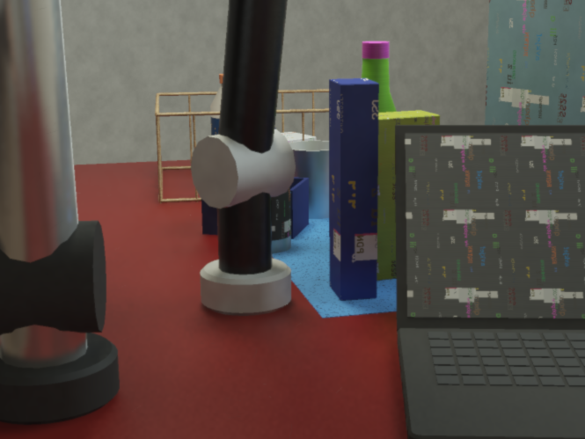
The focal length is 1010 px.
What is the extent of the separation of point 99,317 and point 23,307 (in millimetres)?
56

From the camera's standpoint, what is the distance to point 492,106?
1158 mm

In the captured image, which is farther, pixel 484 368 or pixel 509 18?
pixel 509 18

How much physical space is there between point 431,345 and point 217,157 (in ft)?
0.838

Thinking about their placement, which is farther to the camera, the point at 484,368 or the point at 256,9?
the point at 256,9

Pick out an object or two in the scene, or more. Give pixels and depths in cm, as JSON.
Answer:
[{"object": "box", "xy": [353, 187], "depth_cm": 93.8}]

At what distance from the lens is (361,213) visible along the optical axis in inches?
37.20

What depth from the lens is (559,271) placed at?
86.2cm

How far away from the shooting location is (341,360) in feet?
2.674

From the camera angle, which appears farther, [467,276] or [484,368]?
[467,276]

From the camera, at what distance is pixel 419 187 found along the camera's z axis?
35.32 inches

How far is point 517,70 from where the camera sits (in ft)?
3.669

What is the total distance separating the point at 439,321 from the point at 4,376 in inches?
14.15

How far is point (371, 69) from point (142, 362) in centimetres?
44.9

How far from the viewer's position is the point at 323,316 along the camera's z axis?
91.9 centimetres

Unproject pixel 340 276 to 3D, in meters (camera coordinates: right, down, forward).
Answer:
(0.045, 0.054, 0.957)

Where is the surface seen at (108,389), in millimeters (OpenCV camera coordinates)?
(-133, 123, 730)

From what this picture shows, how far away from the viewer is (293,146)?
52.02 inches
